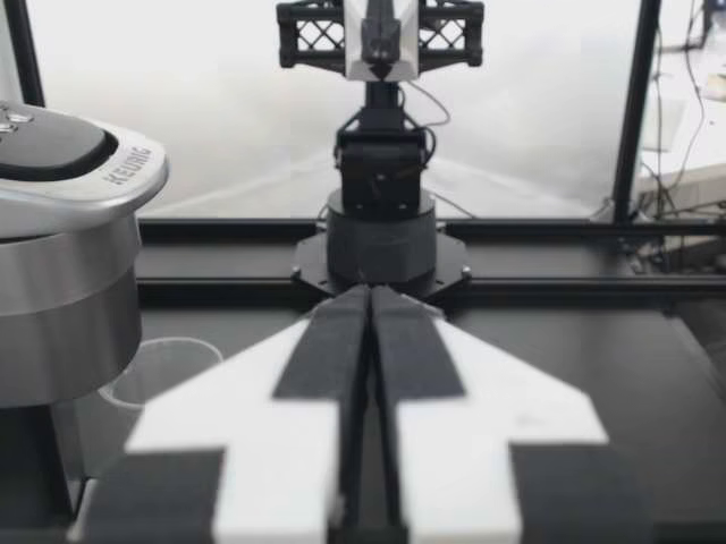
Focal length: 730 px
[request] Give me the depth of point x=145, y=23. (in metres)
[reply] 0.879 metres.
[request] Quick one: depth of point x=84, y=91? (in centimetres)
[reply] 91.7 centimetres.
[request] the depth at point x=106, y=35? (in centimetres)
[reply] 88.7 centimetres.
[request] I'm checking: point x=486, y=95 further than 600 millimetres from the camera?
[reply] Yes.
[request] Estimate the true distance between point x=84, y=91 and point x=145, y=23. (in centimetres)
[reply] 12.3 centimetres.
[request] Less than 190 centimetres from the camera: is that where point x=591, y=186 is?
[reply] Yes.
